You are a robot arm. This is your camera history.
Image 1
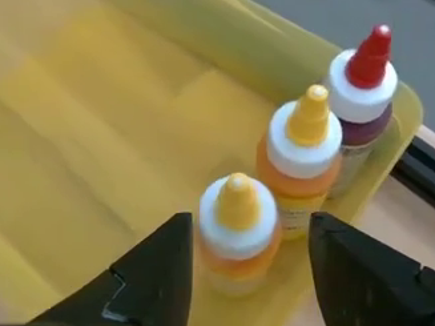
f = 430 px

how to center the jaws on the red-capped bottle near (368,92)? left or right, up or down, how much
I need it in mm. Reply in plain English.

Centering the claw on the red-capped bottle near (368,92) means moving it 48 millimeters to the right and 22 millimeters up.

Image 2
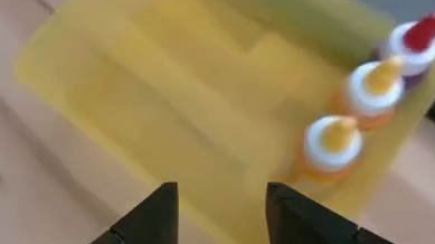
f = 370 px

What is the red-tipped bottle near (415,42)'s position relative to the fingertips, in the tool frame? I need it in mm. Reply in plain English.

Reaching the red-tipped bottle near (415,42) means the fingers travel 110 millimeters to the right, 36 millimeters up and 108 millimeters forward.

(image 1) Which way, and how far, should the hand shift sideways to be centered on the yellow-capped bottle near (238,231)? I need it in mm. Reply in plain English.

Laterally, the yellow-capped bottle near (238,231) lies away from the gripper tips by 4 millimeters to the left.

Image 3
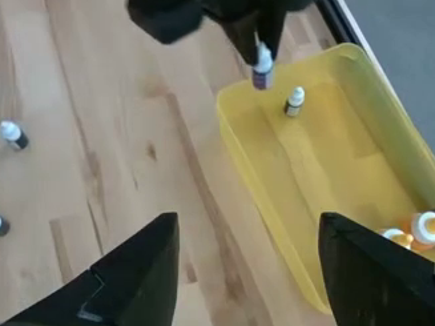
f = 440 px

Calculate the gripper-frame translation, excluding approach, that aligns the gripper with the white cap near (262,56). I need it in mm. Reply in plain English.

The alignment correction needed for the white cap near (262,56) in the end effector's frame is 27 millimeters to the right and 10 millimeters up.

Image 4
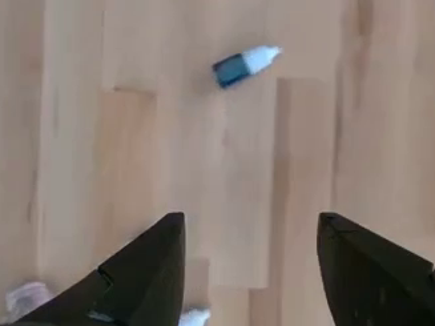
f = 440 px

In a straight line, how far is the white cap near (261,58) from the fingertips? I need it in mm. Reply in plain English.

Right now, the white cap near (261,58) is 215 millimeters from the gripper tips.

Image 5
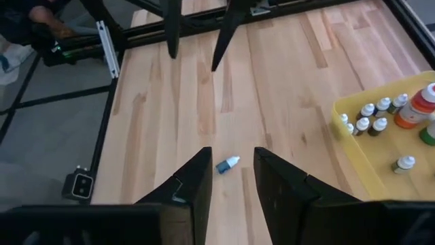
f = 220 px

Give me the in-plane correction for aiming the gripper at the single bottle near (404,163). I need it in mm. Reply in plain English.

The planar move that aligns the end effector with the single bottle near (404,163) is 281 millimeters to the right and 125 millimeters down.

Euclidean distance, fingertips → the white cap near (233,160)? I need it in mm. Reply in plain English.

The distance from the fingertips to the white cap near (233,160) is 321 millimeters.

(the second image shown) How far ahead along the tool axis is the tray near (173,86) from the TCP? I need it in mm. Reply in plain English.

Depth-wise, along the approach, the tray near (173,86) lies in front of the fingers by 220 millimeters.

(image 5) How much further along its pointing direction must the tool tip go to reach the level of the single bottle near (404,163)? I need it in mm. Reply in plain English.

Depth-wise, along the approach, the single bottle near (404,163) lies in front of the fingers by 198 millimeters.

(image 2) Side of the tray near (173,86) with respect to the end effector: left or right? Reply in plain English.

Relative to the end effector, the tray near (173,86) falls on the left.

